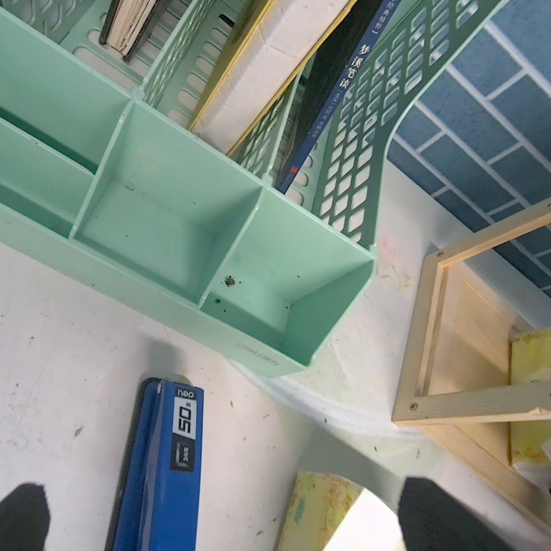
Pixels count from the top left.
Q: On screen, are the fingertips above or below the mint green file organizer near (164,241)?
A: Below.
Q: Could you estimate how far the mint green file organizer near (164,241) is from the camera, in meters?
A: Approximately 0.238 metres.
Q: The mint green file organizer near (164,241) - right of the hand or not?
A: No.
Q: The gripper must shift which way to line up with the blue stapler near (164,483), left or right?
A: Left.
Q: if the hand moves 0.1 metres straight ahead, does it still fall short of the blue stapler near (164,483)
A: No.
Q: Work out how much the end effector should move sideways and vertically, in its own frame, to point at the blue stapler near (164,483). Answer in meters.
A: Left: 0.028 metres, then down: 0.075 metres.
